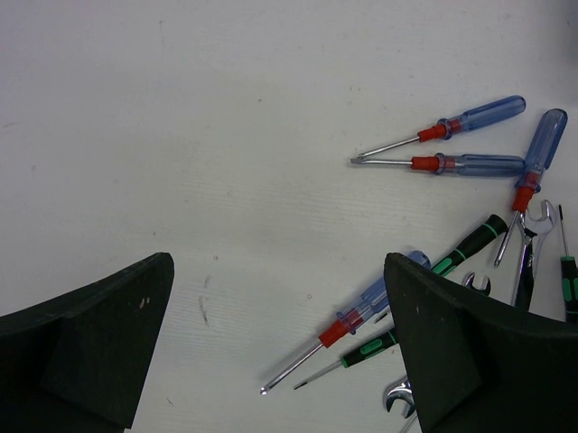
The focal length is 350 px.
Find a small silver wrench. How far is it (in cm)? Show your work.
Location: (535, 230)
Edges: (512, 299), (543, 200)
Apparent size = √((543 − 512)² + (299 − 200)²) = 104 px
Real size ≈ 9.8 cm
Distance from the camera = focal length × real size / apparent size = 350 × 9.8 / 104 = 33.0 cm
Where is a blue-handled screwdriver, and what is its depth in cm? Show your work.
Location: (482, 116)
Edges: (361, 157), (525, 101)
Apparent size = √((525 − 361)² + (157 − 101)²) = 173 px
Real size ≈ 15.8 cm
Distance from the camera = focal length × real size / apparent size = 350 × 15.8 / 173 = 32.0 cm
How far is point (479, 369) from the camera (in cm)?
7.5
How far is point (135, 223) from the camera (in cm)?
32.5
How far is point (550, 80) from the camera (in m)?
0.335
